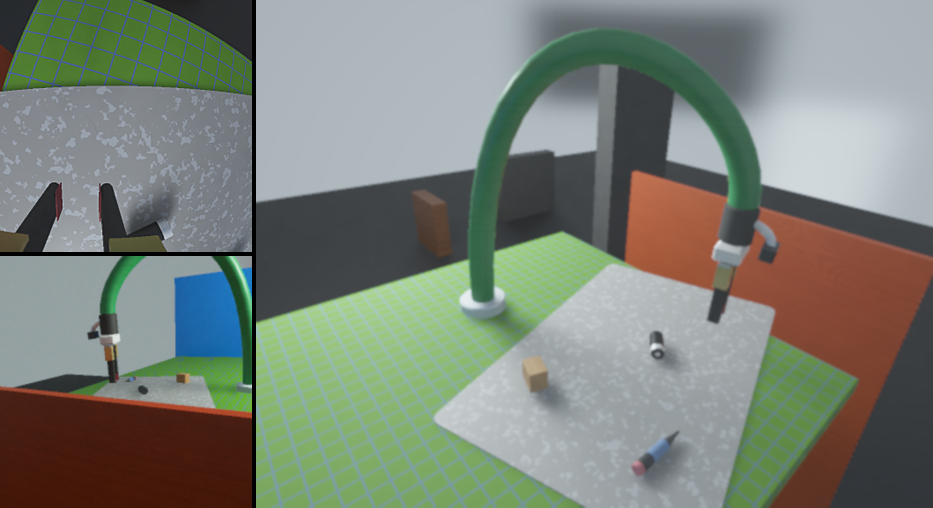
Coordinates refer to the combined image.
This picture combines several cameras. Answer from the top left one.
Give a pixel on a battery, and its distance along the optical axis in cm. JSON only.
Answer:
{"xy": [154, 229], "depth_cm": 18.9}

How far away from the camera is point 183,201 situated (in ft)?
0.710

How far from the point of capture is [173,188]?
21.2cm

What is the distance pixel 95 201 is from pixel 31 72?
0.157 meters

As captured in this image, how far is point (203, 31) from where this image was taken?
0.215 meters

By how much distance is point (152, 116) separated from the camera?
0.662 feet

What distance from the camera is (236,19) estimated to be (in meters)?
1.294

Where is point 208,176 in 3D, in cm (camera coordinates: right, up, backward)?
(10.8, -6.3, -22.2)

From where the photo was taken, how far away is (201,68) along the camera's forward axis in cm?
21.5

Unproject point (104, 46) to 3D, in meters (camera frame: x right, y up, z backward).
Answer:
(-0.021, 0.087, -0.190)

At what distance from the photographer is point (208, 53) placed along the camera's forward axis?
21.7cm

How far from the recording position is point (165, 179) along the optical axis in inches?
8.23
